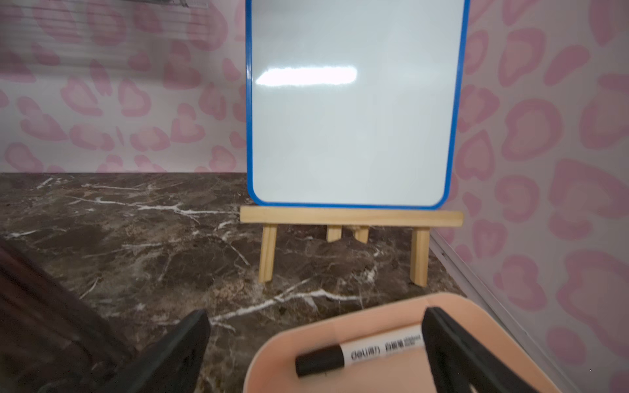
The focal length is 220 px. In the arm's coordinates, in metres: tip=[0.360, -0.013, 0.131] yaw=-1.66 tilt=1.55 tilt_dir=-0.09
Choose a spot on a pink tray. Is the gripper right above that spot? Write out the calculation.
Pink tray: pixel (374, 313)
Where the gripper would land: below the picture
Offset right in the picture ≈ 0.054 m
Offset up in the picture ≈ 0.060 m
Picture right, in the arm's axes = (cos(yaw), sin(yaw)) = (cos(-1.66), sin(-1.66)) = (-0.089, -0.996)
Picture up, in the arm's axes = (-sin(yaw), cos(yaw)) = (0.996, -0.089)
Move = offset right · picture right + offset up · picture up = 0.054 · (-0.089, -0.996) + 0.060 · (0.996, -0.089) = (0.055, -0.059) m
New position = tip + move = (0.360, -0.013) + (0.055, -0.059) = (0.415, -0.072) m
Length of the move = √(0.055² + (-0.059)²) = 0.081 m
Lined up (within 0.02 m)? 0.081 ≥ 0.02, so no
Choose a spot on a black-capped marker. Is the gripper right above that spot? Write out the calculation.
Black-capped marker: pixel (357, 354)
Where the gripper would land: below the picture
Offset right in the picture ≈ 0.040 m
Offset up in the picture ≈ 0.043 m
Picture right, in the arm's axes = (cos(yaw), sin(yaw)) = (cos(-1.66), sin(-1.66)) = (-0.089, -0.996)
Picture up, in the arm's axes = (-sin(yaw), cos(yaw)) = (0.996, -0.089)
Move = offset right · picture right + offset up · picture up = 0.040 · (-0.089, -0.996) + 0.043 · (0.996, -0.089) = (0.039, -0.044) m
New position = tip + move = (0.360, -0.013) + (0.039, -0.044) = (0.399, -0.057) m
Length of the move = √(0.039² + (-0.044)²) = 0.059 m
Lined up (within 0.02 m)? 0.059 ≥ 0.02, so no
